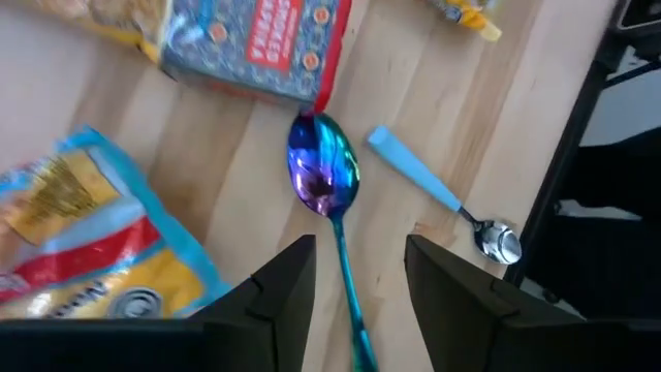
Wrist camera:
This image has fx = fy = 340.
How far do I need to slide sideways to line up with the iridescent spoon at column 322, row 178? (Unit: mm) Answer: 17 mm to the left, approximately.
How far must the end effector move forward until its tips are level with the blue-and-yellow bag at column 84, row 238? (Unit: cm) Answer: About 3.8 cm along the axis.
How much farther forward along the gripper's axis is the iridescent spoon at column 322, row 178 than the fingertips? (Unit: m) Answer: 0.089 m forward.
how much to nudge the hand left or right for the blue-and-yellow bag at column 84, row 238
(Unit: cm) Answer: 12.4 cm to the left, approximately.
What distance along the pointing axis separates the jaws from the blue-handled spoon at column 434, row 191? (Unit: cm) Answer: Something like 12.3 cm.
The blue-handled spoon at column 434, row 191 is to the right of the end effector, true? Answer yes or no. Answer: Yes
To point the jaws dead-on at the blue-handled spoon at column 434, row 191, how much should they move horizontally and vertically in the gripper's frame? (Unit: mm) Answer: Shift 60 mm to the right and 26 mm down.
